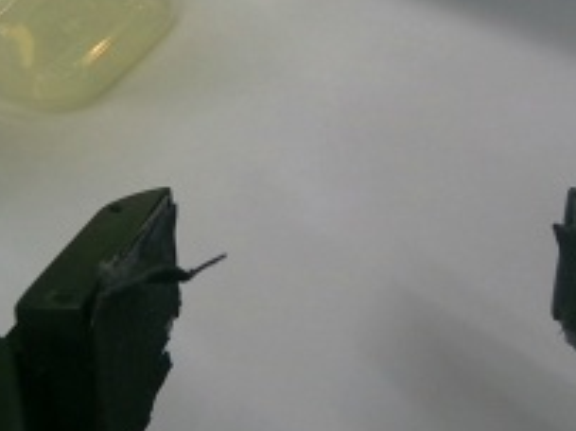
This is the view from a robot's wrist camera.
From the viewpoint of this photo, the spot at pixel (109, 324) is 7.2 centimetres away.
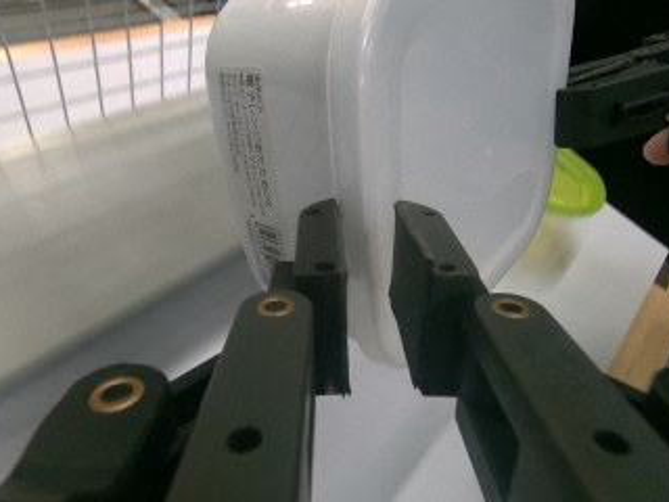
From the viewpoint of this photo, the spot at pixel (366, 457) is 25.7 centimetres away.
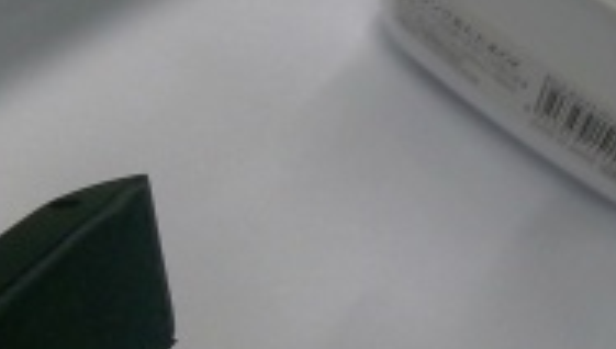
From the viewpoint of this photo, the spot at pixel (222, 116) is 17.8 centimetres away.
